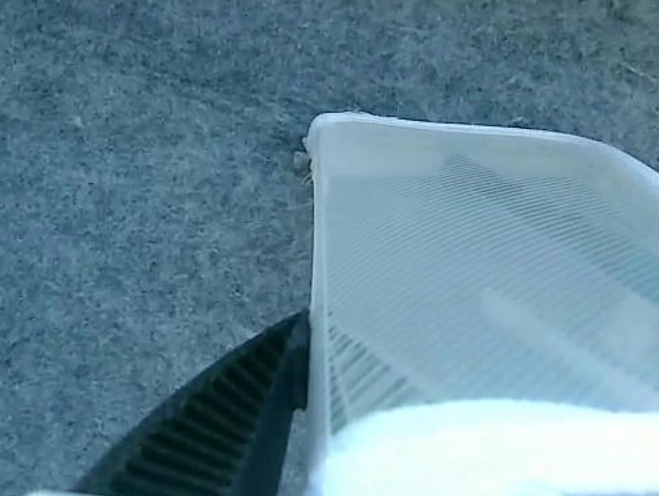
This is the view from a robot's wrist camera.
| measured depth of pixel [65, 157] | 24.9 centimeters. |
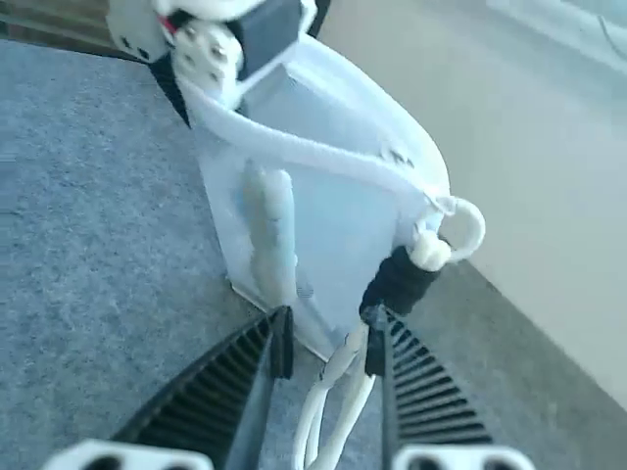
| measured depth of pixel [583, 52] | 39.3 centimeters. |
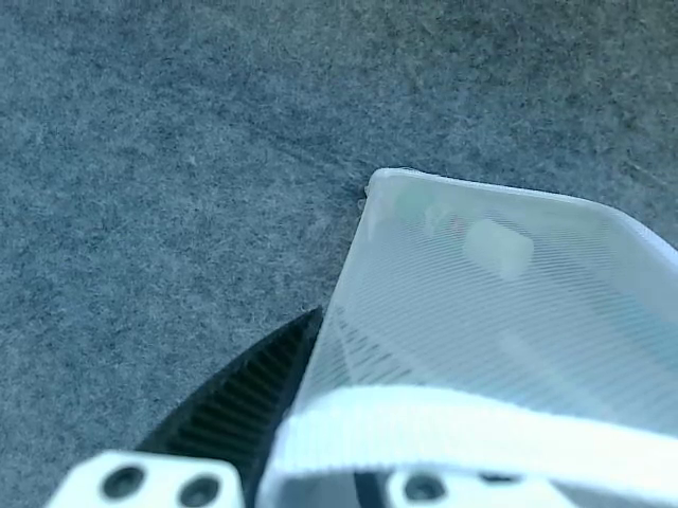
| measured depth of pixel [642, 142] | 23.6 centimeters. |
